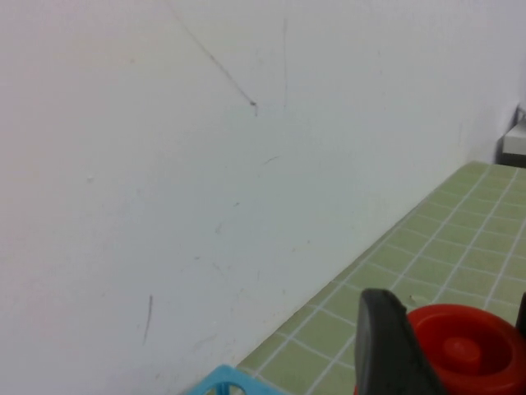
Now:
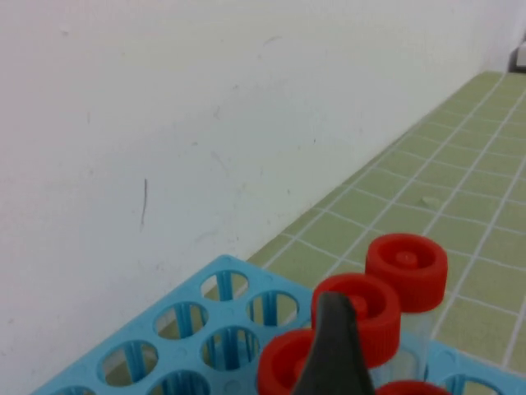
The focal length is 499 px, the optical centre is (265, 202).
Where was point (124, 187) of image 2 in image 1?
[130, 304]
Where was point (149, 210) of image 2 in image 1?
[152, 322]
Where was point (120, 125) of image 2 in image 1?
[130, 250]
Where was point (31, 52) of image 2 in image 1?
[57, 198]
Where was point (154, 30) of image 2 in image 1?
[163, 166]
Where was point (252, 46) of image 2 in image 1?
[250, 167]
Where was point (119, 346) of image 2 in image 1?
out of view
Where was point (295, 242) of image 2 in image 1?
[290, 342]
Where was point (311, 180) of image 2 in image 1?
[305, 279]
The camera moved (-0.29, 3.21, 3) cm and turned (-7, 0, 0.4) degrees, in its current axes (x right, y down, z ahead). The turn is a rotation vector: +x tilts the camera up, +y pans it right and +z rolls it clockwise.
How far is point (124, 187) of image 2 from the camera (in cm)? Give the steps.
Same point in image 1: (130, 304)
Lens distortion: small
Without the rotation = (130, 304) rotated by (7, 0, -0.4) degrees = (133, 243)
Shift in y = 243 - 187 = 56 px
Pixels from centre = 243 - 202 = 41 px
Depth = (focal length · move down - pixels from centre · move ahead) / shift = (499 · 3.21 - 41 · 3) / 56 = (1601.79 - 123) / 56 = 1478.79 / 56 = 26.4 cm
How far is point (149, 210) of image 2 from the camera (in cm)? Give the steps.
Same point in image 1: (152, 322)
Lens distortion: small
Without the rotation = (152, 322) rotated by (7, 0, -0.4) degrees = (155, 260)
Shift in y = 260 - 210 = 50 px
Pixels from centre = 260 - 202 = 58 px
Depth = (focal length · move down - pixels from centre · move ahead) / shift = (499 · 3.21 - 58 · 3) / 50 = (1601.79 - 174) / 50 = 1427.79 / 50 = 28.6 cm
